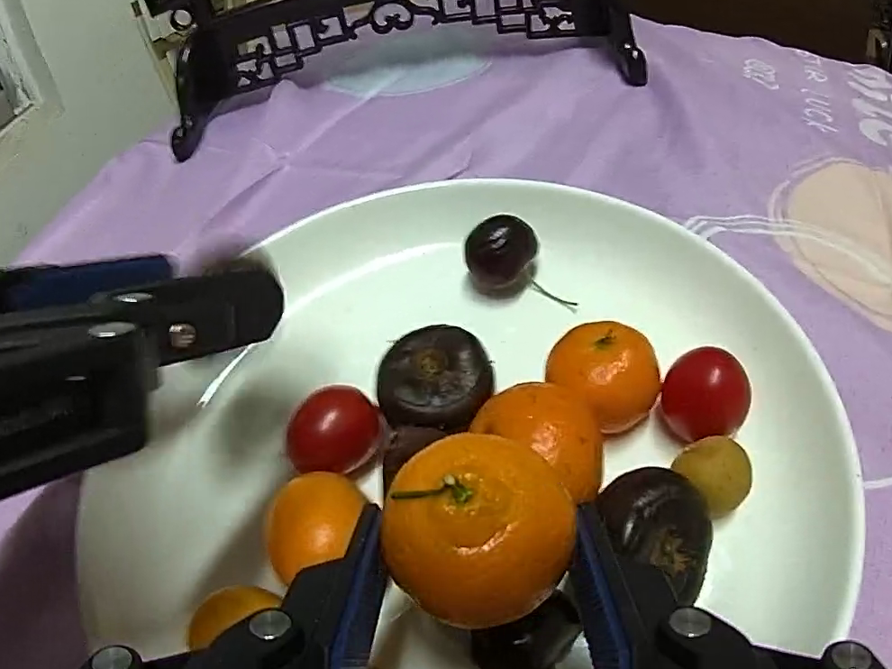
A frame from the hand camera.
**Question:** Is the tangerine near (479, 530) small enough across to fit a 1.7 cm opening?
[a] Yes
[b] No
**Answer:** b

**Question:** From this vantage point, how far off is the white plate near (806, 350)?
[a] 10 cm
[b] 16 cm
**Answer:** b

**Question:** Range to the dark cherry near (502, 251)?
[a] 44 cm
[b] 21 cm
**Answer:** b

